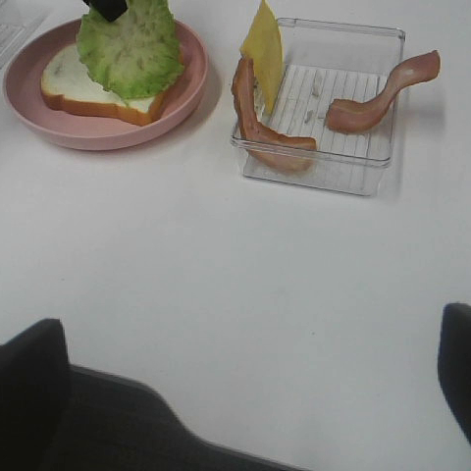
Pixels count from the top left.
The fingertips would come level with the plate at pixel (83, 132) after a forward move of 37 cm.
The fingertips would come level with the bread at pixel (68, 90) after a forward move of 39 cm.
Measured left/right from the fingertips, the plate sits 15 cm left.
